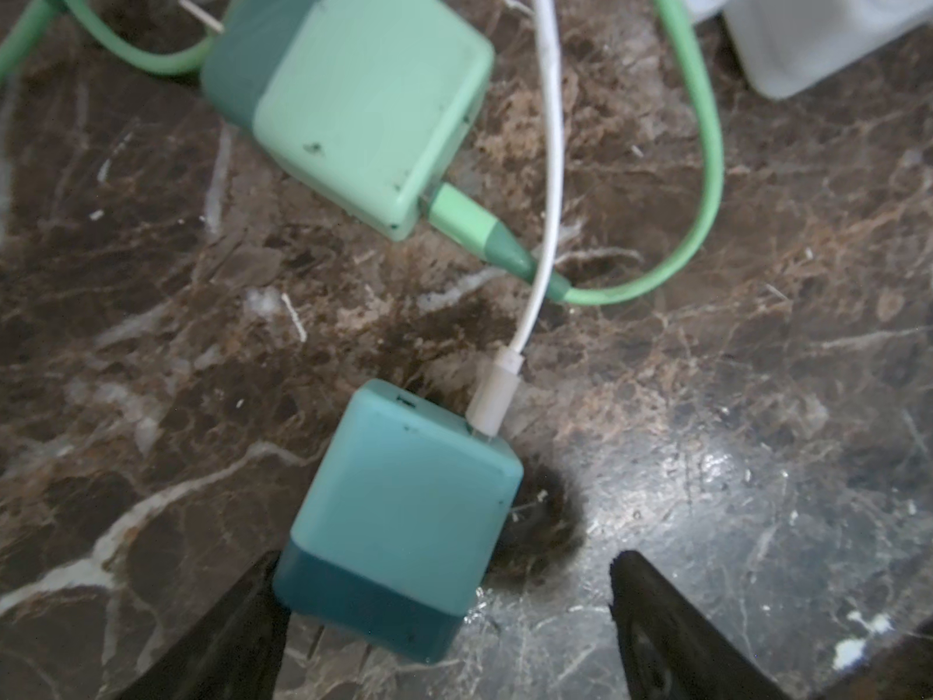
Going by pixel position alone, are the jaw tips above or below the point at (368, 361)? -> below
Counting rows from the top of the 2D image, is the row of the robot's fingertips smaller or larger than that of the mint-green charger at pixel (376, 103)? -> larger
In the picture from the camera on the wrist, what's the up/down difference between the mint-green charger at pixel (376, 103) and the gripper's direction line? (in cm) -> up: 9.3
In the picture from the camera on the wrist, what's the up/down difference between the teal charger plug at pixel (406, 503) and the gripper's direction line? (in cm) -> up: 2.7
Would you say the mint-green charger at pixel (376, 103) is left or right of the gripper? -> left
